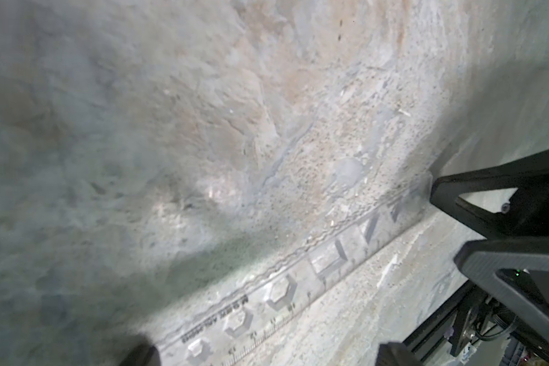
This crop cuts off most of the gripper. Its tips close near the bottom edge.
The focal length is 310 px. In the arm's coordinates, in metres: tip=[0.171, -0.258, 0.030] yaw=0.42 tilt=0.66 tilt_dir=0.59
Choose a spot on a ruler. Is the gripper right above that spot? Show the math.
Ruler: pixel (211, 343)
Going straight down, the gripper lands at: (227, 310)
Offset right in the picture ≈ -0.007 m
Offset up in the picture ≈ -0.011 m
Picture right, in the arm's axes = (cos(yaw), sin(yaw)) = (cos(0.42), sin(0.42)) = (0.913, 0.408)
Picture up, in the arm's axes = (-sin(yaw), cos(yaw)) = (-0.408, 0.913)
Move = offset right · picture right + offset up · picture up = -0.007 · (0.913, 0.408) + (-0.011) · (-0.408, 0.913) = (-0.002, -0.013) m
New position = tip + move = (0.171, -0.258) + (-0.002, -0.013) = (0.169, -0.271) m
Distance to move = √((-0.002)² + (-0.013)²) = 0.013 m
Lined up (within 0.02 m)? 0.013 < 0.02, so yes
